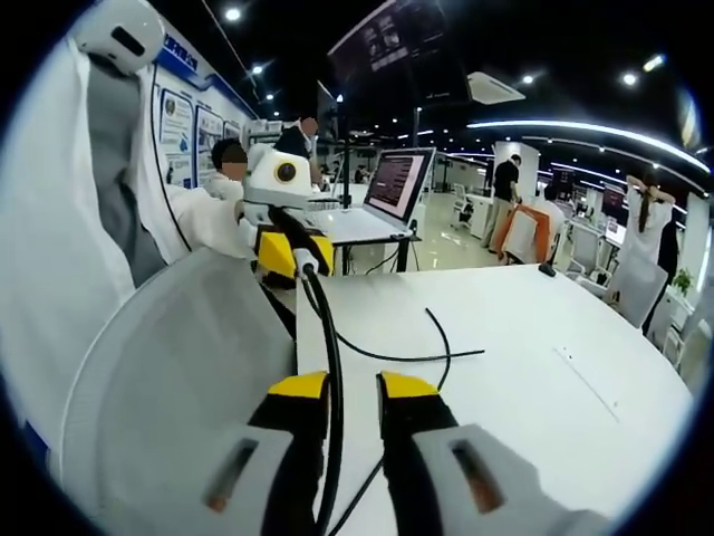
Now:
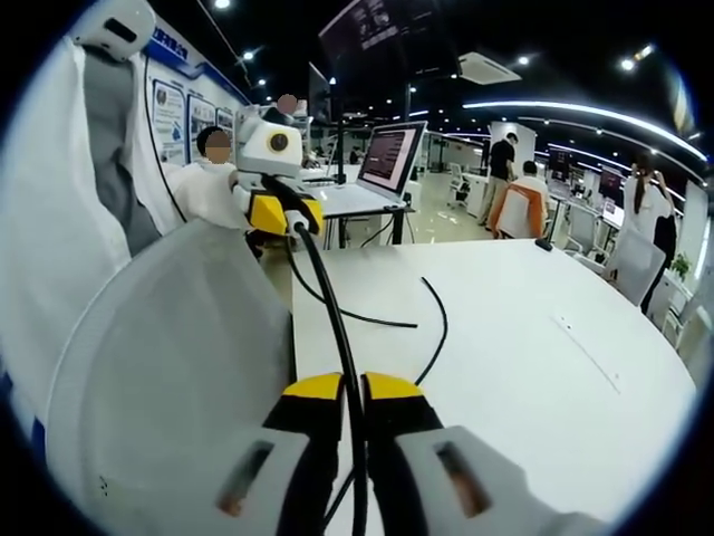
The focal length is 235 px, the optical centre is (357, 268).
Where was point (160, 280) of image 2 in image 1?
[165, 313]
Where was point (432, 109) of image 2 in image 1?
[437, 129]
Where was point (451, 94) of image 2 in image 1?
[456, 114]
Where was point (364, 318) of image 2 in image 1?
[367, 353]
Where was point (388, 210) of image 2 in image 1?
[395, 239]
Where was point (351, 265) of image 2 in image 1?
[355, 293]
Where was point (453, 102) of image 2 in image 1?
[458, 122]
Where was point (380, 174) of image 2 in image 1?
[387, 200]
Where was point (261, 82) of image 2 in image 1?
[269, 96]
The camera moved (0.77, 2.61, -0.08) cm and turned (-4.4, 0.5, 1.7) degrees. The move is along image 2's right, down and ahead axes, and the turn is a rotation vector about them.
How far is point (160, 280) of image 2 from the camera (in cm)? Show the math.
In image 1: (165, 313)
Lens distortion: too large to triangulate
Depth by eye: about 18.2 cm
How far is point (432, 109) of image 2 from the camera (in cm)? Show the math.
In image 1: (437, 129)
Lens distortion: too large to triangulate
Depth by eye: about 422.7 cm
